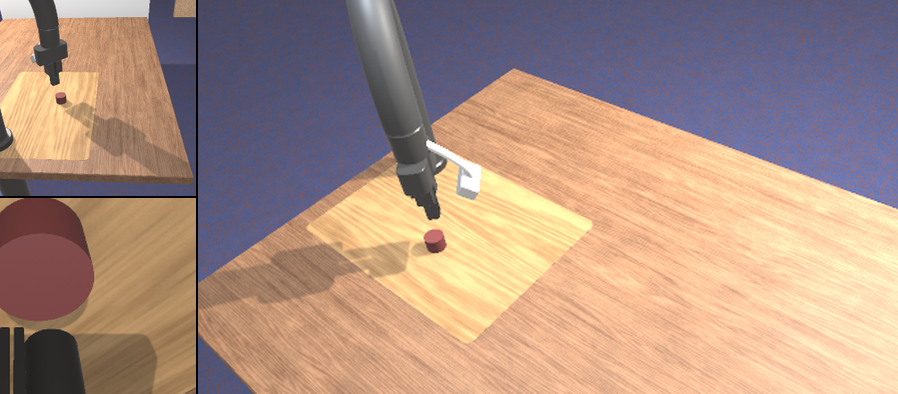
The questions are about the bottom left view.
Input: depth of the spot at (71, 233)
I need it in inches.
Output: 5.1 inches
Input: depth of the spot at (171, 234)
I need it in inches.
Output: 6.4 inches
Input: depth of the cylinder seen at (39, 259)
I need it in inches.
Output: 5.0 inches
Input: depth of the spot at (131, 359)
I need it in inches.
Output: 8.0 inches
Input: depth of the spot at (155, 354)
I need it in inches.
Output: 8.0 inches
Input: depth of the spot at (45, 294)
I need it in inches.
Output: 5.3 inches
